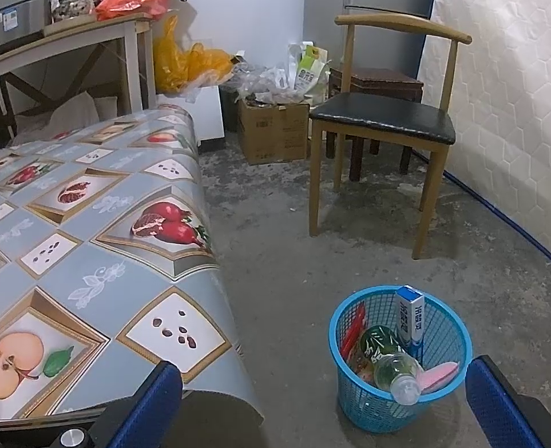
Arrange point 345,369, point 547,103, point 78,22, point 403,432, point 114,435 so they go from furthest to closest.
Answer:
point 547,103 → point 78,22 → point 403,432 → point 345,369 → point 114,435

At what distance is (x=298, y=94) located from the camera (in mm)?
1605

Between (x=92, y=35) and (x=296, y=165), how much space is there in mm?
1095

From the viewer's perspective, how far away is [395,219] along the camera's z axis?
4.092 ft

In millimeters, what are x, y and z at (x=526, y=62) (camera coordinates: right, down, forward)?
(944, -679, 1017)

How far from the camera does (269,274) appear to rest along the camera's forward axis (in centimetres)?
101.6

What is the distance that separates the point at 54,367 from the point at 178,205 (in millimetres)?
229

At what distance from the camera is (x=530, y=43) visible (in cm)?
97.6

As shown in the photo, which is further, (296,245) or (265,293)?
(296,245)

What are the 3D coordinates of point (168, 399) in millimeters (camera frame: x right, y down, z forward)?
(-34, 51, 93)

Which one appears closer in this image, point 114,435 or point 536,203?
point 114,435

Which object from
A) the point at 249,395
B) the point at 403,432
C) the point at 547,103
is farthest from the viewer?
the point at 547,103

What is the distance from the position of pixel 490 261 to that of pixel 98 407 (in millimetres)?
1199

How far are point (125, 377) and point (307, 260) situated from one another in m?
0.886

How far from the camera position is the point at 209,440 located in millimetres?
600

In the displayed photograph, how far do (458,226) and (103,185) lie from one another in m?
1.208

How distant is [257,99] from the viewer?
5.063ft

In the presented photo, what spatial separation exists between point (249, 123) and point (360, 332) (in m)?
1.191

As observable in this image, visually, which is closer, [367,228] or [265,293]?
[265,293]

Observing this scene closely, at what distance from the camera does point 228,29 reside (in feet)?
6.617

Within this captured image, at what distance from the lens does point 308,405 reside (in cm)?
66.0

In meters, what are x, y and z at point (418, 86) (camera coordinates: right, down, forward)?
(0.576, -0.596, 1.313)

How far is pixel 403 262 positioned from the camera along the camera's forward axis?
1042mm
